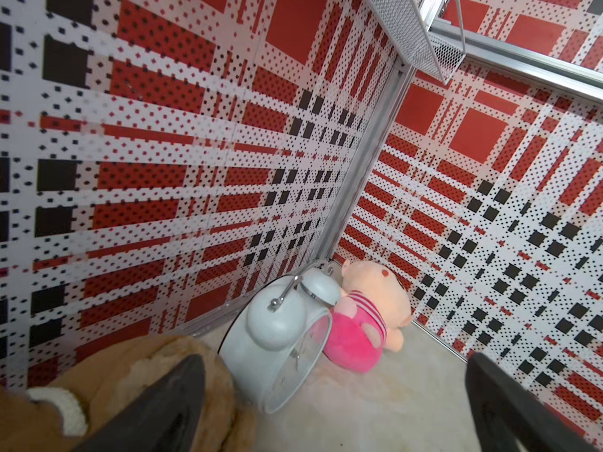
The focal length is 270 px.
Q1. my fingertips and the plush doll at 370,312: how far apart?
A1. 27.9 cm.

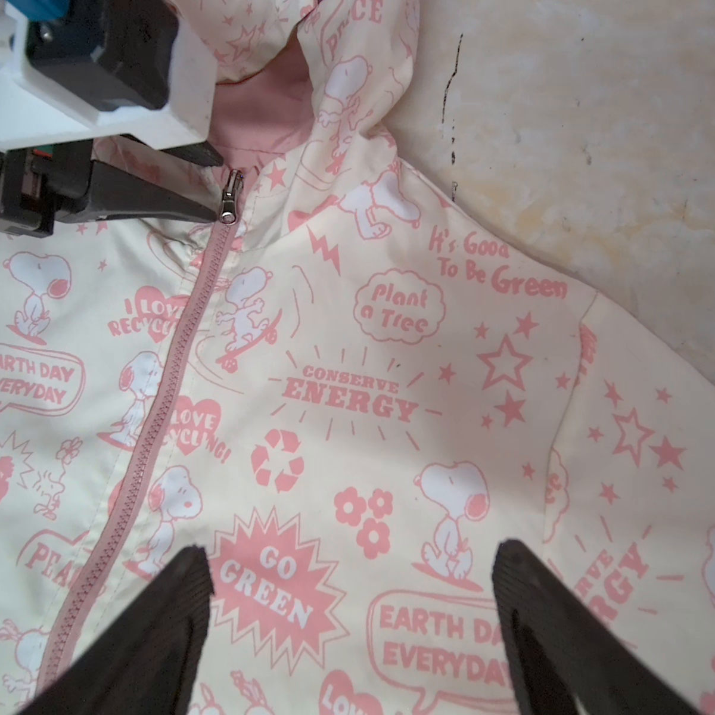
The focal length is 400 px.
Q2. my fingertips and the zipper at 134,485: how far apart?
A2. 16.5 cm.

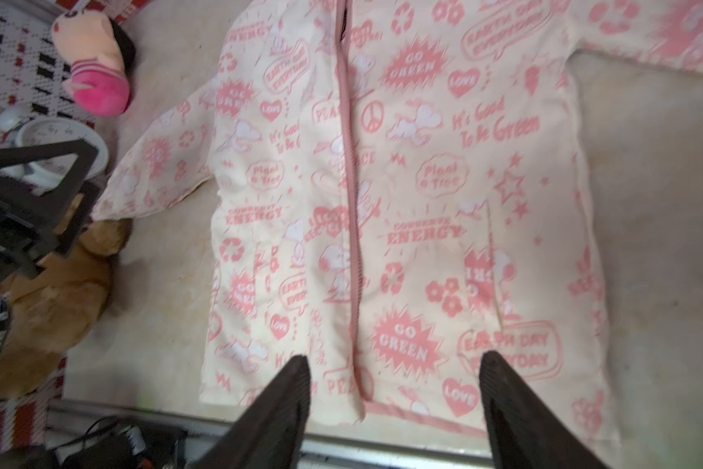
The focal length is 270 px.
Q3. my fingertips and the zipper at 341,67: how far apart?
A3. 30.7 cm.

